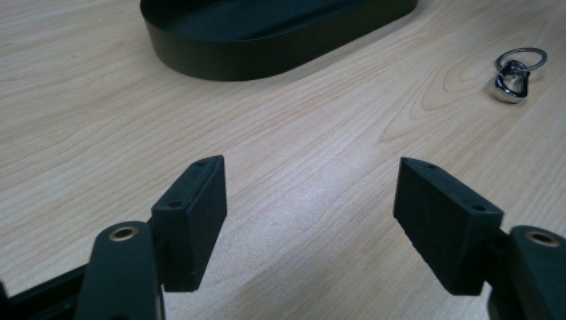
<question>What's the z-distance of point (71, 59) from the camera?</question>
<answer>23.4cm</answer>
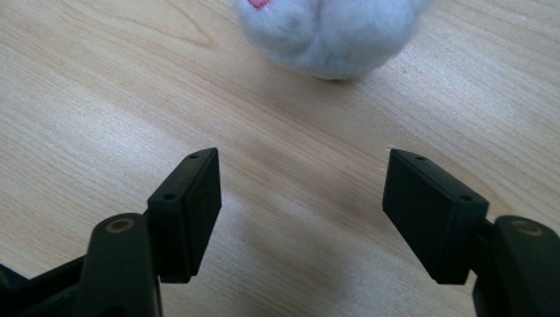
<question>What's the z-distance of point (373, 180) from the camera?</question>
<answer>12.0cm</answer>
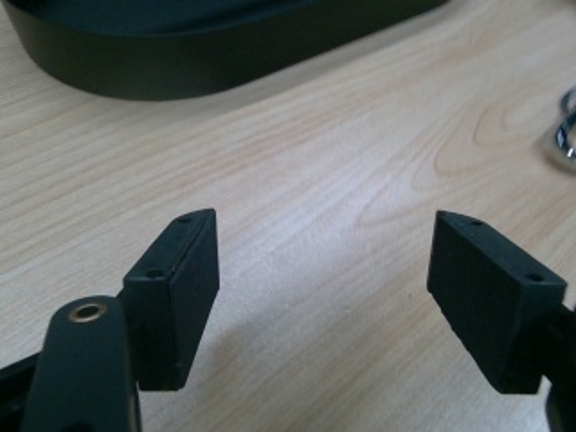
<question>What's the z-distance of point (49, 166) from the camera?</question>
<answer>15.0cm</answer>
